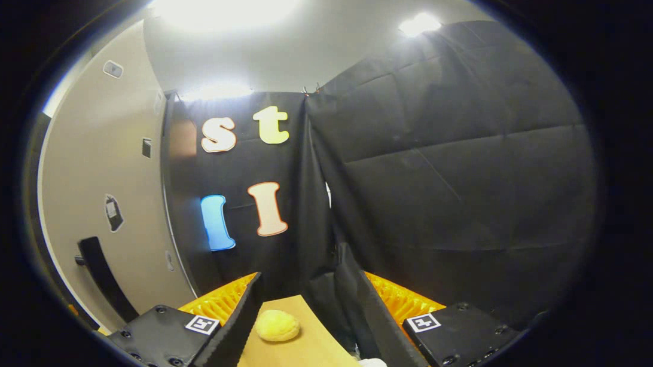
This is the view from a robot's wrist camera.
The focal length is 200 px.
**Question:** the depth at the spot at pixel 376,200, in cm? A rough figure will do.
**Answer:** Around 73 centimeters

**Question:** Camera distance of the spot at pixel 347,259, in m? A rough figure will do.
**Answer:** Around 0.88 meters

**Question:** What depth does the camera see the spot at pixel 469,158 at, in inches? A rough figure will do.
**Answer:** Around 18 inches

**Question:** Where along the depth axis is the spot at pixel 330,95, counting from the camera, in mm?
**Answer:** Around 951 millimeters

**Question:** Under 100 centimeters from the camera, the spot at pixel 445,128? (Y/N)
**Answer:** Y

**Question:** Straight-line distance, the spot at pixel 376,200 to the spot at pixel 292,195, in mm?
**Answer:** Around 480 millimeters

